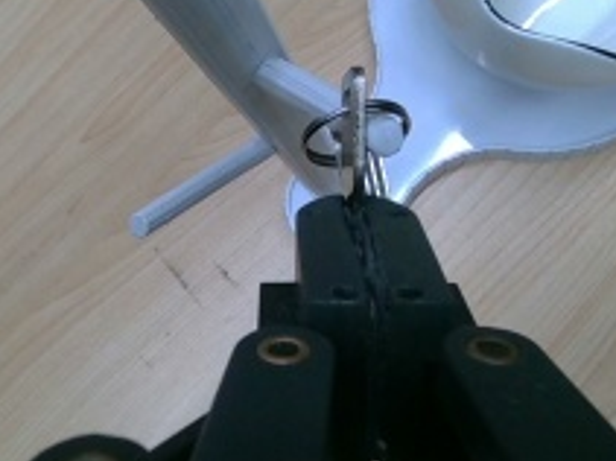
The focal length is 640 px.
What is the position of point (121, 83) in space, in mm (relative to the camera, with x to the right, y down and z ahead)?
(-109, -86, 365)

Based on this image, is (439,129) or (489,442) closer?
(489,442)

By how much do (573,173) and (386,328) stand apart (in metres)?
0.271

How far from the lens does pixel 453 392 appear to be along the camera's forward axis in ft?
0.231

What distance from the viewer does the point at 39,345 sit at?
0.348 metres

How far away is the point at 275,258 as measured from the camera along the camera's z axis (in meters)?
0.334

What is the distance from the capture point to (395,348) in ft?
0.259

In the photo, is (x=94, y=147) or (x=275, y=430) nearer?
(x=275, y=430)

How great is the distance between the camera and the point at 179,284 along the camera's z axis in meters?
0.341

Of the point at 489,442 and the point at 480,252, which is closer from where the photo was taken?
the point at 489,442

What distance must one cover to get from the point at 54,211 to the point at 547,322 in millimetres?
271

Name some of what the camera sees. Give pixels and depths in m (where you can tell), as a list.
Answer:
- thin white rod [199,188]: 0.184 m
- short side peg [296,97]: 0.123 m
- metal key [351,121]

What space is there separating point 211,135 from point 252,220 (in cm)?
5.4

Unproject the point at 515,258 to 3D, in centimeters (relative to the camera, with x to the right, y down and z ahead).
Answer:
(10.2, 1.3, 31.5)

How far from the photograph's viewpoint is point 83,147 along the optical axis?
0.362 meters

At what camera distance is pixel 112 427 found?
334 mm

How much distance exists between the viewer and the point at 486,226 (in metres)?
0.320
